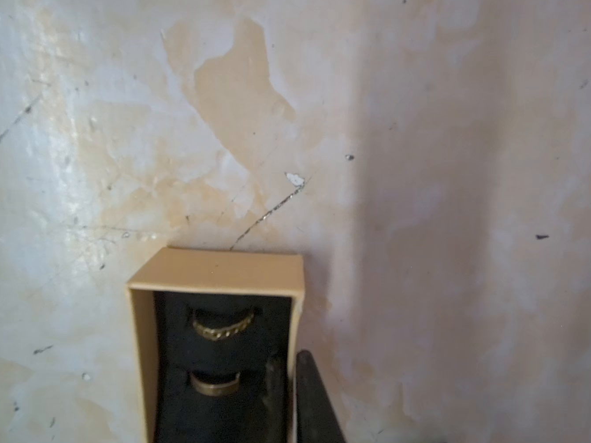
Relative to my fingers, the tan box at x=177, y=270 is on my left.
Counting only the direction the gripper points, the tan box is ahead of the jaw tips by one centimetre.
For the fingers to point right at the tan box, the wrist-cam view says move up.
